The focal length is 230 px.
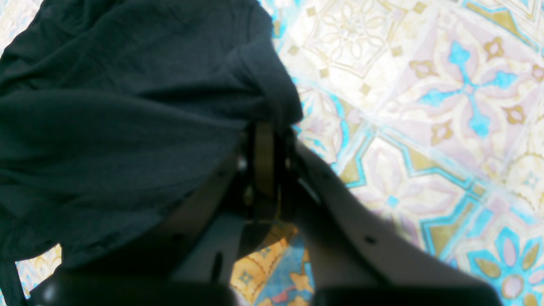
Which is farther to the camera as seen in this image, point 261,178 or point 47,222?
point 47,222

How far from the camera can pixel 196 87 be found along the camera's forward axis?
0.182 metres

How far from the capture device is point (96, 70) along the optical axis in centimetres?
22.0

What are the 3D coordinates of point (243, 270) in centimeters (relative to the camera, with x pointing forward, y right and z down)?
(19.3, -2.3, 9.7)

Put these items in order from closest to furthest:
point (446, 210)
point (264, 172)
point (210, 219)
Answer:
1. point (210, 219)
2. point (264, 172)
3. point (446, 210)

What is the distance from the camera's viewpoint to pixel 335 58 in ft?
0.591

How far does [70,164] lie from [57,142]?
22 mm

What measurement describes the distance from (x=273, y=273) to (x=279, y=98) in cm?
13.6

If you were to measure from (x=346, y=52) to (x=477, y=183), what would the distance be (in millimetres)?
127

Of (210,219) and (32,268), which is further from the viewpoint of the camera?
(32,268)

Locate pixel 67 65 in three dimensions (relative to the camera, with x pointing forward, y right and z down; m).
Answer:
(0.227, -0.201, -0.087)

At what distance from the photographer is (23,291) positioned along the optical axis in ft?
0.786

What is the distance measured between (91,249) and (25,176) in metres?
0.102

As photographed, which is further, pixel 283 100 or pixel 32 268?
pixel 32 268

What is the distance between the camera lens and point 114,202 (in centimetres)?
20.1

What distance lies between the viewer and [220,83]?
0.580 ft

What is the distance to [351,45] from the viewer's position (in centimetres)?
17.7

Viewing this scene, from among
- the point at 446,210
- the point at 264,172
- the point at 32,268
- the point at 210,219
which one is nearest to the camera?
the point at 210,219

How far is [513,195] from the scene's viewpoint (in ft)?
0.469

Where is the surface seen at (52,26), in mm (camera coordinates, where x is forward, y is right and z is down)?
(236, -226, -131)

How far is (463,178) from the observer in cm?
15.1

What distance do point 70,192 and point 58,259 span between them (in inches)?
2.92

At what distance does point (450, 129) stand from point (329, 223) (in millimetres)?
140
